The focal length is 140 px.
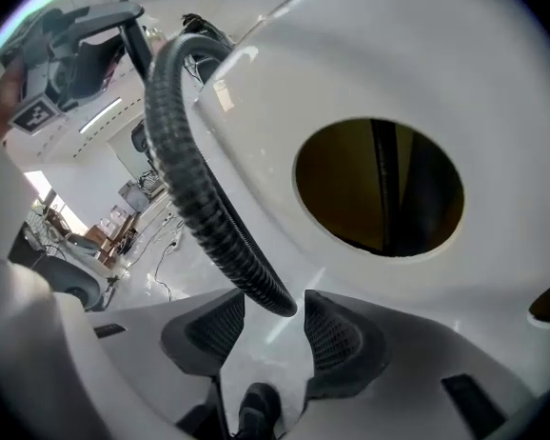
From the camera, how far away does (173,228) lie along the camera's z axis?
1338 mm

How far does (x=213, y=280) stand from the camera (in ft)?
2.29

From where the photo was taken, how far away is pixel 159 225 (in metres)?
1.65

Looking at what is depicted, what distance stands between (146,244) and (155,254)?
22.33 inches

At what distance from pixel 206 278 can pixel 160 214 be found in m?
1.99

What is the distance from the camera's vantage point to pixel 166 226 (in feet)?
4.91

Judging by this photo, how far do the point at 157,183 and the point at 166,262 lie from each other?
4.25m

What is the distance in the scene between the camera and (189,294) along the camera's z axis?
687mm

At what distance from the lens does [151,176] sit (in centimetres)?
353.4

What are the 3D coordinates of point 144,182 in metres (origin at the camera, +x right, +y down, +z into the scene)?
(-3.997, -1.136, 3.384)

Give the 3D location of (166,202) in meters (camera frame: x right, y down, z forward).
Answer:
(-2.009, -0.322, 2.284)

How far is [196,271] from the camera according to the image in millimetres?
786

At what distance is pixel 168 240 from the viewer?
120.6 cm

